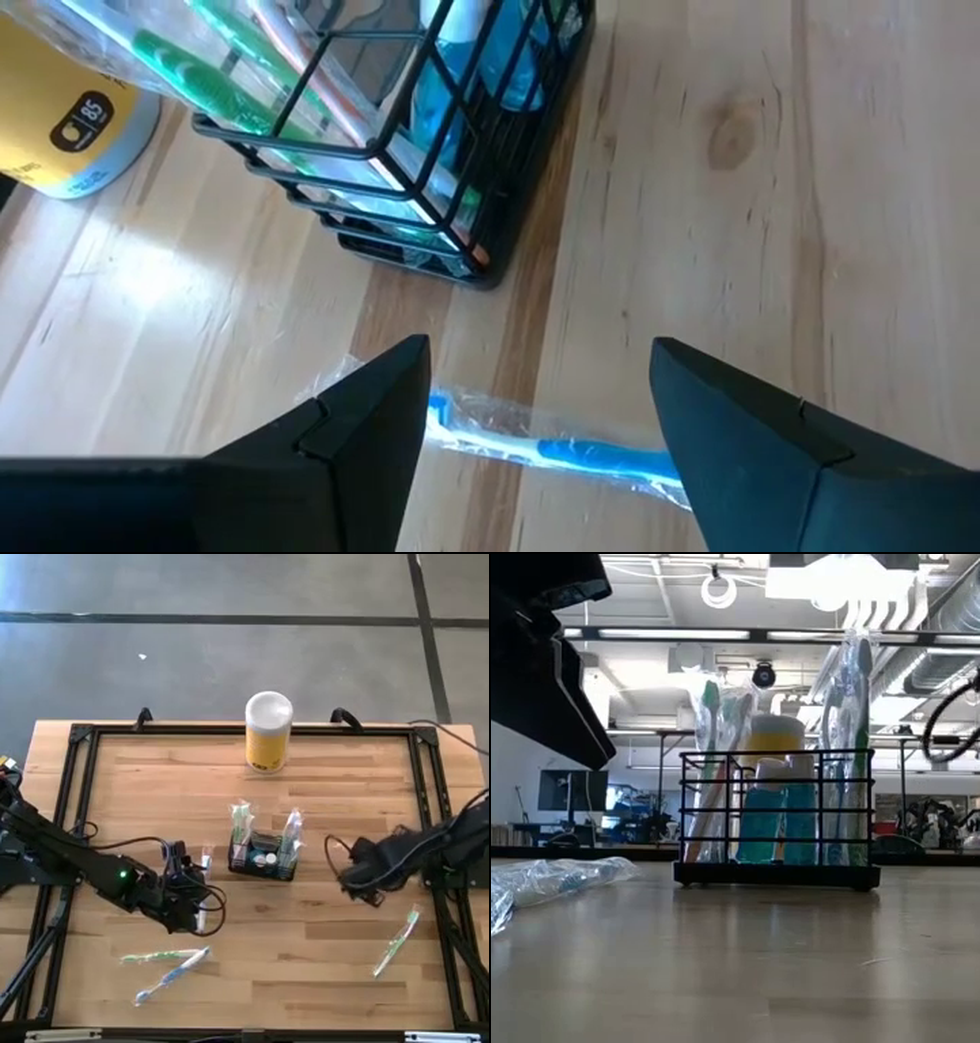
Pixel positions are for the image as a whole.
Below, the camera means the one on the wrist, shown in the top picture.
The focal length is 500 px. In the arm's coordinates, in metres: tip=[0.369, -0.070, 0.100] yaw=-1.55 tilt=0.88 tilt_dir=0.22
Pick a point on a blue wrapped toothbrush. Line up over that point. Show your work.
Blue wrapped toothbrush: pixel (567, 451)
Where the gripper would land: (574, 438)
Error right in the picture ≈ -0.003 m
Error up in the picture ≈ -0.004 m
Picture right, in the arm's axes = (cos(yaw), sin(yaw)) = (cos(-1.55), sin(-1.55)) = (0.021, -1.000)
Picture up, in the arm's axes = (-sin(yaw), cos(yaw)) = (1.000, 0.021)
Move = error right × picture right + error up × picture up = -0.003 × (0.021, -1.000) + (-0.004) × (1.000, 0.021) = (-0.004, 0.003) m
Target = tip + move = (0.369, -0.070) + (-0.004, 0.003) = (0.365, -0.067) m
Length of the move = √((-0.004)² + 0.003²) = 0.005 m
Lined up already (within 0.02 m)? 0.005 < 0.02, so yes
